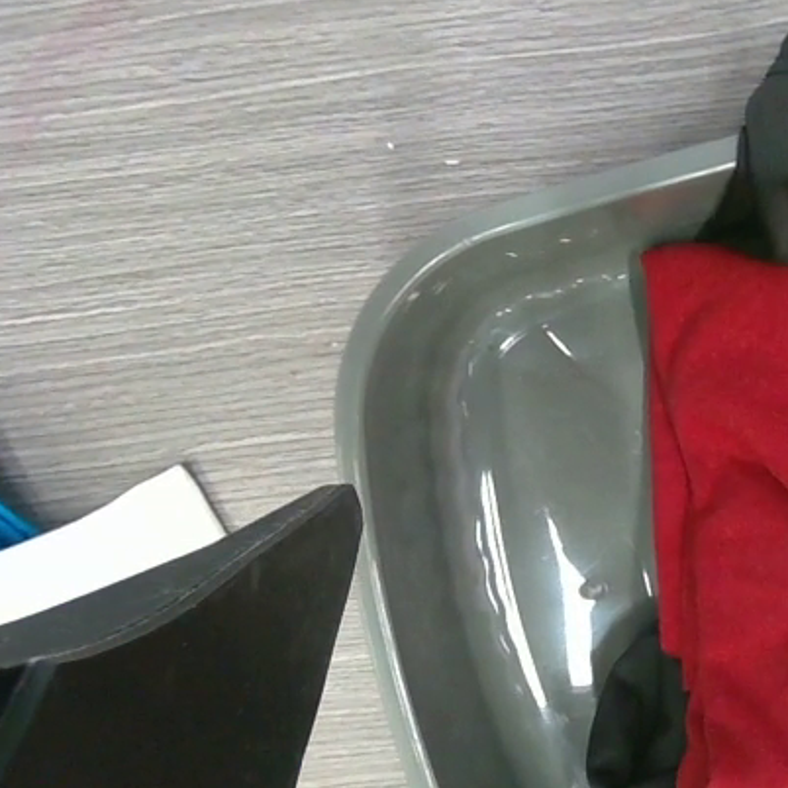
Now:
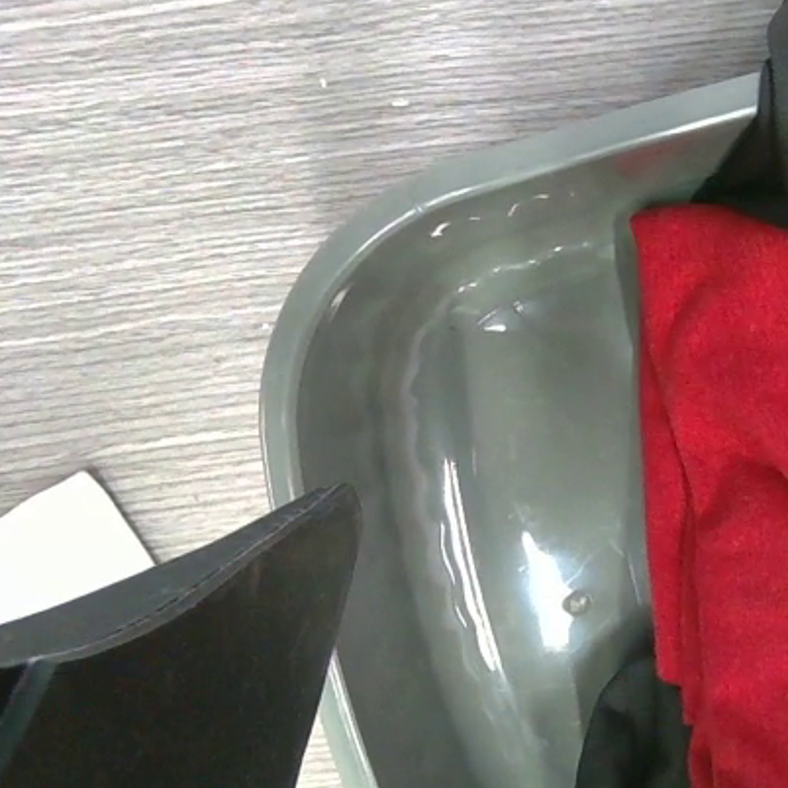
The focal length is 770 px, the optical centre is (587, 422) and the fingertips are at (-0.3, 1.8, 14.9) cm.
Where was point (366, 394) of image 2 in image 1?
[418, 400]
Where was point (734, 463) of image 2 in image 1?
[728, 462]
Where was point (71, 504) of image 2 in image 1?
[166, 494]
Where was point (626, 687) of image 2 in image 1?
[634, 661]
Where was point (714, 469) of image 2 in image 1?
[711, 468]
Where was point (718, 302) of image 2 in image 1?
[713, 324]
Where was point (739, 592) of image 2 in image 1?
[731, 574]
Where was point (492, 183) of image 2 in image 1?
[525, 222]
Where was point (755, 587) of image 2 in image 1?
[745, 568]
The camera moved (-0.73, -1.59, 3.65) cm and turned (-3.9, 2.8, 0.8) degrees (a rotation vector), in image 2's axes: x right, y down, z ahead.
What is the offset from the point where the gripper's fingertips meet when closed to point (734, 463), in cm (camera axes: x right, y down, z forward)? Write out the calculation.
Match in image 1: (728, 462)
Lens distortion: small
With the camera's turn undone = (728, 462) rotated by (3.9, -2.8, -0.8) degrees = (689, 408)
Disparity in y = 408 - 463 = -55 px
Pixels from centre = 408 - 422 = -14 px
Depth = (focal length * move down - pixels from centre * move ahead) / disparity = (770 * (-1.59) - (-14) * 3.65) / (-55) = (-1224.3 - (-51.1)) / (-55) = -1173.2 / (-55) = 21.3 cm
Right of the camera = (x - centre x) * depth / focal length = (734 - 587) * 21.3 / 770 = 4.1 cm
Down from the camera = (y - centre y) * depth / focal length = (463 - 422) * 21.3 / 770 = 1.1 cm
From the fingertips = (right, down, depth) - fingertips = (4.1, 1.1, 21.3) - (-0.3, 1.8, 14.9) = (4.4, -0.7, 6.4) cm
Is that point where the fingertips would close? no
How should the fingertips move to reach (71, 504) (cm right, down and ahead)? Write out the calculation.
Match in image 1: (166, 494)
Lens distortion: small
With the camera's turn undone = (166, 494) rotated by (3.9, -2.8, -0.8) degrees = (118, 449)
Disparity in y = 449 - 504 = -55 px
Pixels from centre = 449 - 422 = 27 px
Depth = (focal length * move down - pixels from centre * move ahead) / disparity = (770 * (-1.59) - 27 * 3.65) / (-55) = (-1224.3 - 98.55) / (-55) = -1322.85 / (-55) = 24.1 cm
Right of the camera ≈ -16.4 cm
Down from the camera ≈ 2.6 cm
From the fingertips = (right, down, depth) - fingertips = (-16.4, 2.6, 24.1) - (-0.3, 1.8, 14.9) = (-16.1, 0.8, 9.2) cm
Is that point where the fingertips would close? no
